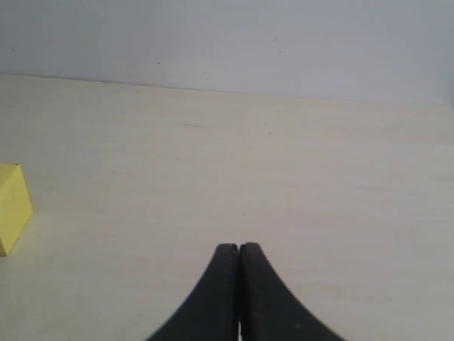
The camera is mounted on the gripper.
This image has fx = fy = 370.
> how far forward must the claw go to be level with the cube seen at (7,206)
Approximately 180 millimeters.
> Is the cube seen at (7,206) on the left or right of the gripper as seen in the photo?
Left.
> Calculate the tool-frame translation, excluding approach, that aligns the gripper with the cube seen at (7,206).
Left by 186 millimeters and down by 65 millimeters.
